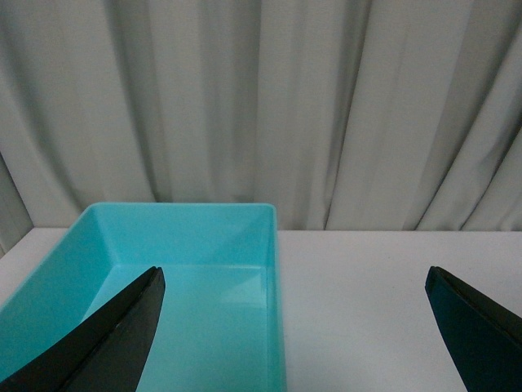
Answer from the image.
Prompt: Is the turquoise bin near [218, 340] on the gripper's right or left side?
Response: Left, I think.

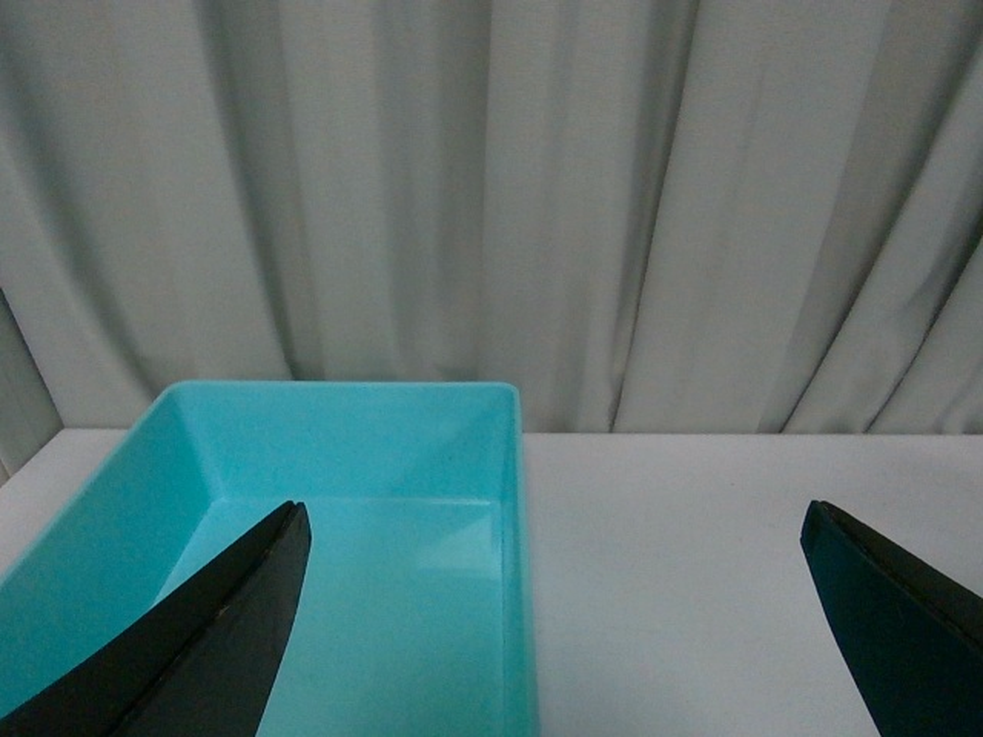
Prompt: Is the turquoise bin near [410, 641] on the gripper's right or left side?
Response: Left, I think.

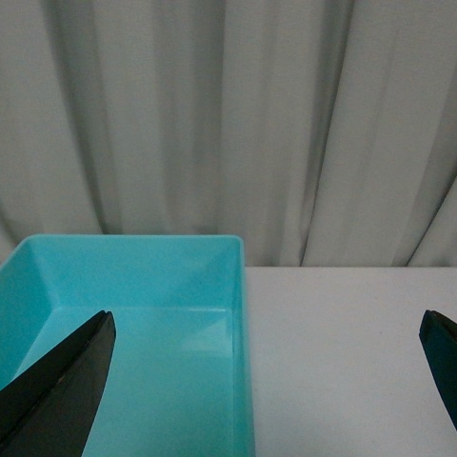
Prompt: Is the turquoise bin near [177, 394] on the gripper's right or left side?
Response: Left, I think.

